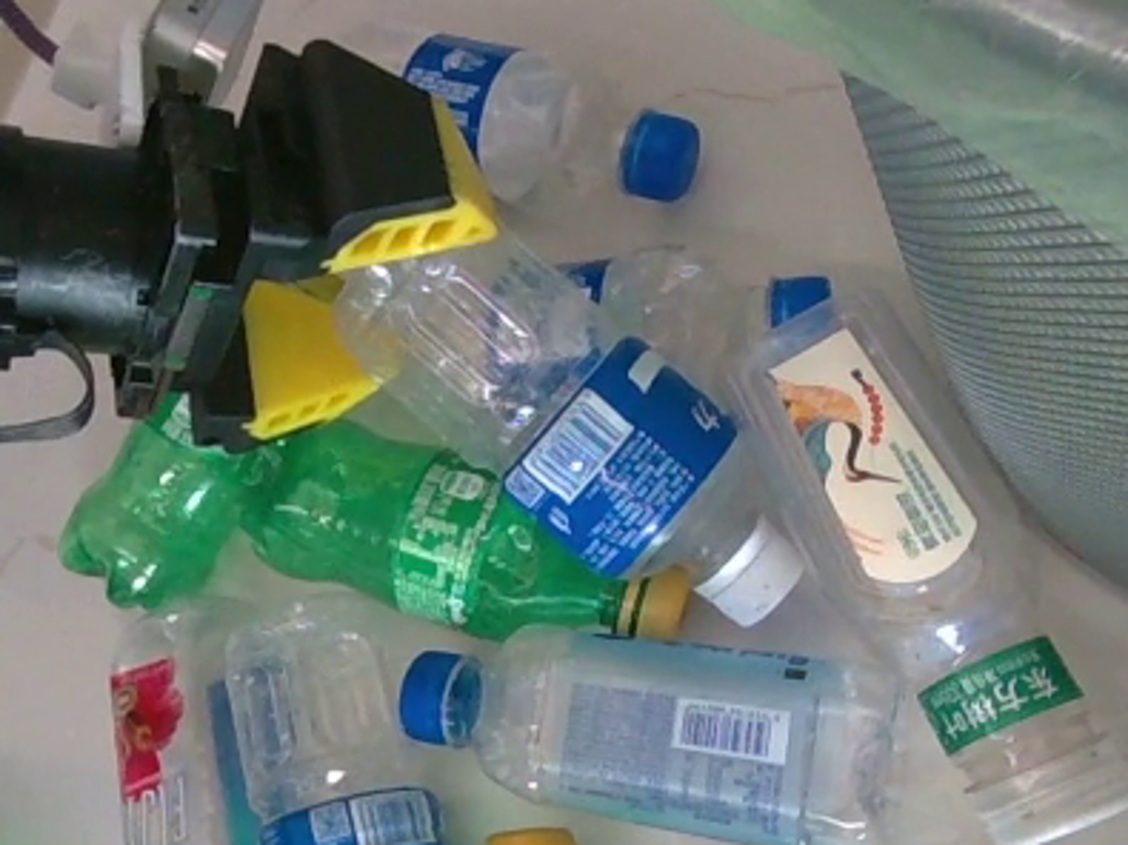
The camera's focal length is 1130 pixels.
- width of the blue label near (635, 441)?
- I'd say 2.3 in.
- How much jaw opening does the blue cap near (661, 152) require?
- 1.1 in wide.
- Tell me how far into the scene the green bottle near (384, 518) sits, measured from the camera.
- Depth: 15.2 in.
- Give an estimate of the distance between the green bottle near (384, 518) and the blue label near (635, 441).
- About 4.1 in.
